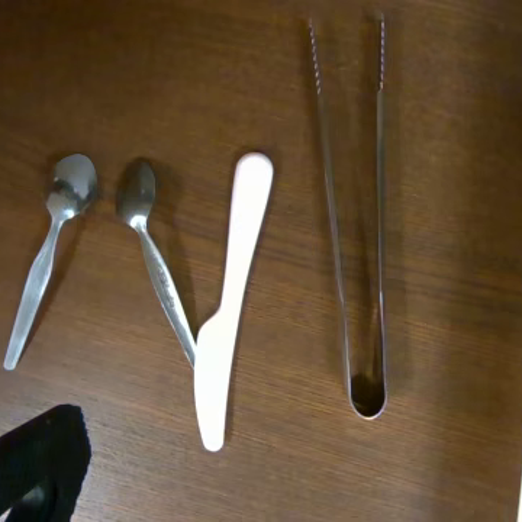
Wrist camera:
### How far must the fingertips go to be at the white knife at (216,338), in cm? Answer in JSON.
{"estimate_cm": 19.0}

